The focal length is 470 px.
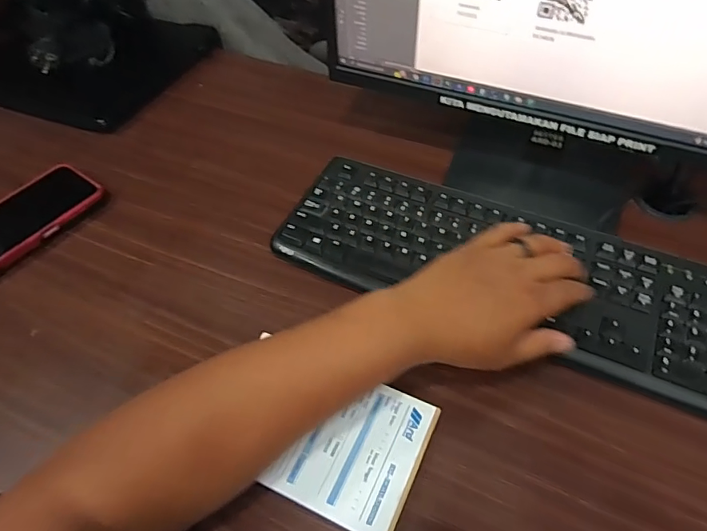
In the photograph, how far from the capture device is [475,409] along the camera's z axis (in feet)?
1.23

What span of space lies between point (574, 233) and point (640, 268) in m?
0.07

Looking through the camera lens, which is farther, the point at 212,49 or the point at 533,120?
the point at 212,49

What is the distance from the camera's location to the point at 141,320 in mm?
440

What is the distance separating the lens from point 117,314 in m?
0.44

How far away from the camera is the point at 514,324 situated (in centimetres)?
33.4

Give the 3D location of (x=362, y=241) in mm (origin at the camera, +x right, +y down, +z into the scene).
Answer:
(9, -23, 465)

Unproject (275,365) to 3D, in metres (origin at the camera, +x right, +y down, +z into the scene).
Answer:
(-0.050, 0.065, 0.306)

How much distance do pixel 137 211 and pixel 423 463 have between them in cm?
41.1

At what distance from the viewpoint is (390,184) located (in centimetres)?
51.2

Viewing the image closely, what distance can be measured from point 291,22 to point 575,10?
425mm

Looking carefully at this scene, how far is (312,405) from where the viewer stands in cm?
31.4

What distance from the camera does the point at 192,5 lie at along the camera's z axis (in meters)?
0.72

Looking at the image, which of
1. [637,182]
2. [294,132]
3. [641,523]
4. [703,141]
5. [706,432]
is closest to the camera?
[641,523]

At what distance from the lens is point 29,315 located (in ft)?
1.48

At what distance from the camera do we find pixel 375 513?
33.0 cm

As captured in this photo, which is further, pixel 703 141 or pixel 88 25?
pixel 88 25

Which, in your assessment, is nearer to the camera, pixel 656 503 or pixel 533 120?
pixel 656 503

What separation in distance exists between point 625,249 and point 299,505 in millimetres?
368

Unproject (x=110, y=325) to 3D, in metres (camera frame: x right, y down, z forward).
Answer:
(-0.216, 0.054, 0.431)

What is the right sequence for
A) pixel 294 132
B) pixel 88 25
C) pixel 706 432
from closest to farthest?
1. pixel 706 432
2. pixel 294 132
3. pixel 88 25

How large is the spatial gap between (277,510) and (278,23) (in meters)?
0.64

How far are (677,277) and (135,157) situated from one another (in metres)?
0.60
